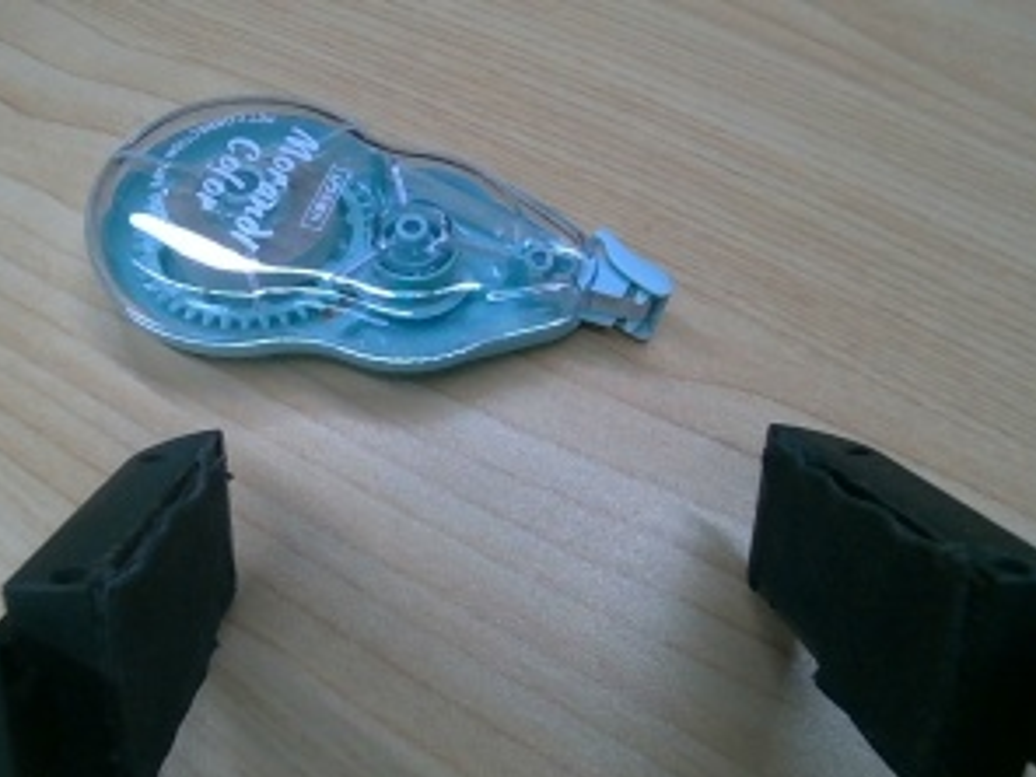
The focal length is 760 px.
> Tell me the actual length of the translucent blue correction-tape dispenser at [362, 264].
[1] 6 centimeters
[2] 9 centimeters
2
